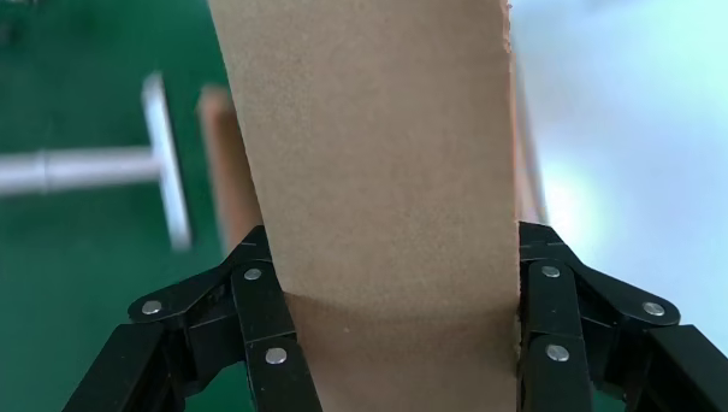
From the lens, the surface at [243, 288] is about 12.0 centimeters away.
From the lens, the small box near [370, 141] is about 10.4 centimeters away.
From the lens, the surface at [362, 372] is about 12.7 centimeters away.
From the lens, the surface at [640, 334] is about 10.8 centimeters away.
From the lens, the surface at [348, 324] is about 12.1 centimeters away.
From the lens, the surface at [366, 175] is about 10.7 centimeters away.
